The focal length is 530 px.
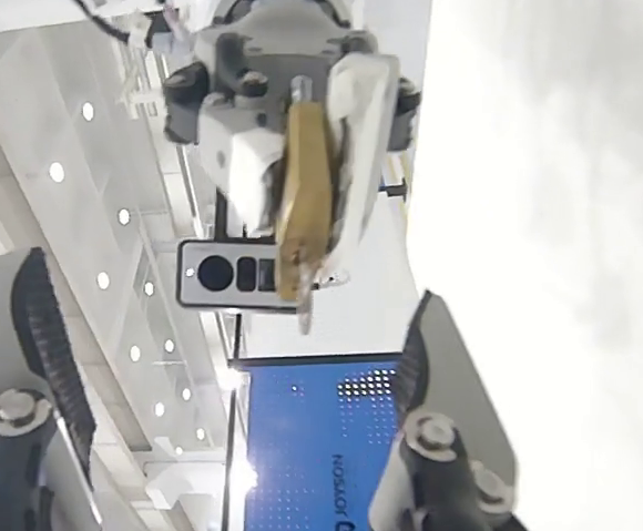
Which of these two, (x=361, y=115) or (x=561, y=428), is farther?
(x=561, y=428)

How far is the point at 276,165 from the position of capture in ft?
0.469

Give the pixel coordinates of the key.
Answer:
(305, 312)

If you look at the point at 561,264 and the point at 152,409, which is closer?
the point at 561,264

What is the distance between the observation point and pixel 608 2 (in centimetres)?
29.0

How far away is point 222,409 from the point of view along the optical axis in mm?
5689

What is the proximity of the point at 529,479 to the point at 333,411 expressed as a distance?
228.8cm

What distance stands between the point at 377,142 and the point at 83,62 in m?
5.577

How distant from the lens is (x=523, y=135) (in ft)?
1.309

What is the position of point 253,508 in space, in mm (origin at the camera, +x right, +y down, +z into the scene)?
(-294, 1069, 2256)

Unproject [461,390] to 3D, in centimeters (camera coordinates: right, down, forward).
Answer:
(2.9, 2.6, 11.2)

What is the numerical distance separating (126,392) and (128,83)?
10.587 feet

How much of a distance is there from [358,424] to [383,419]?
0.398 ft

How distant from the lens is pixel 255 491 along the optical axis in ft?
7.570

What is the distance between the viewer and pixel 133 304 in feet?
18.826

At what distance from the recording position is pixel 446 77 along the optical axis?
1.895 ft

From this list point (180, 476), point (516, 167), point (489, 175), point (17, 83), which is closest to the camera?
point (516, 167)

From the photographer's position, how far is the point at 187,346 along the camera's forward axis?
574.8cm
